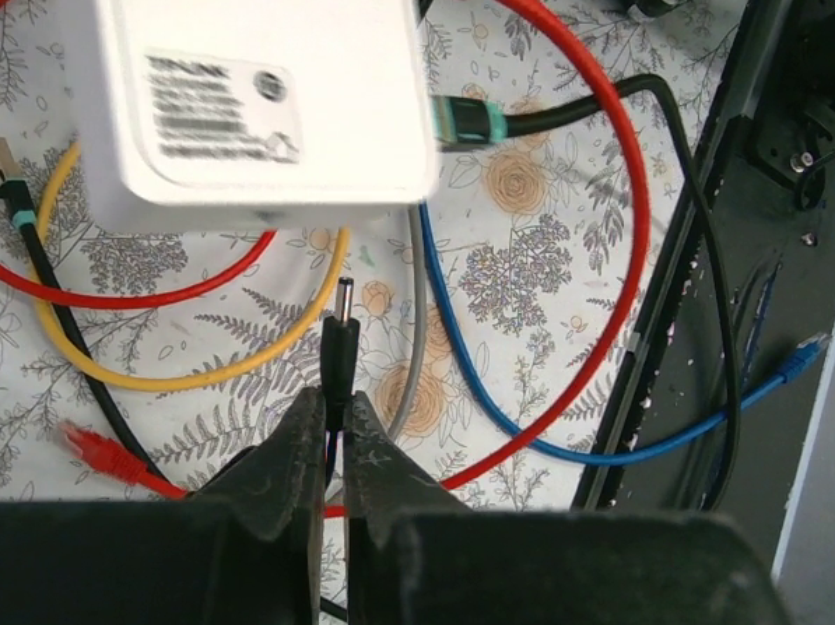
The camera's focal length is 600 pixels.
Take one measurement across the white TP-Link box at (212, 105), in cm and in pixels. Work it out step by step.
Actual span ≈ 6.9 cm
Opposite edges: (75, 110), (426, 98)
Apparent span = √((426 - 75)² + (110 - 98)²) = 351 px
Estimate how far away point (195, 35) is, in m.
0.100
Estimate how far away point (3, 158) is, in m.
0.279
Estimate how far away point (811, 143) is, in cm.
41.8
